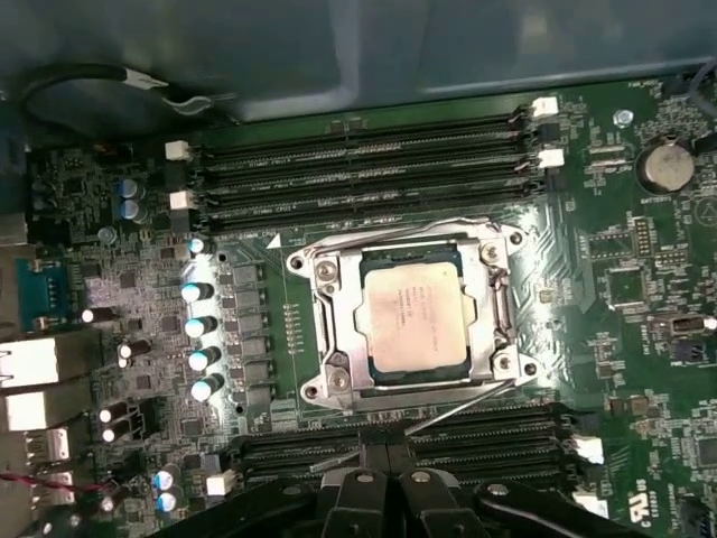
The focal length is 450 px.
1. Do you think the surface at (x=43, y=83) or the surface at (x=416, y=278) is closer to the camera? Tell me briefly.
The nearer one is the surface at (x=43, y=83).
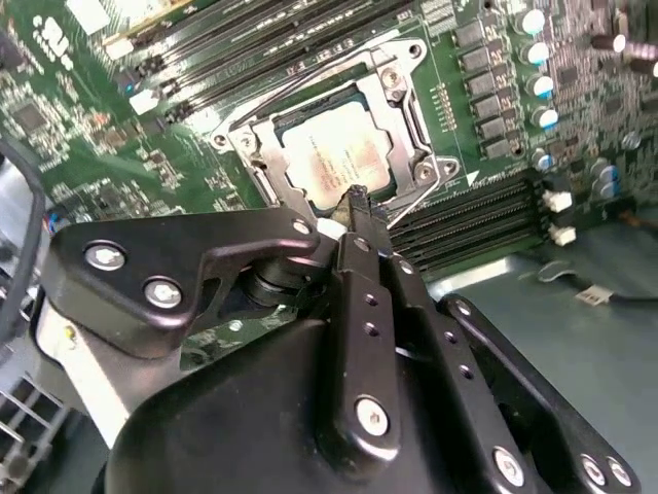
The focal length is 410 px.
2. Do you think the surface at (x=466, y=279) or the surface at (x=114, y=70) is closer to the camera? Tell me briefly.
The nearer one is the surface at (x=114, y=70).
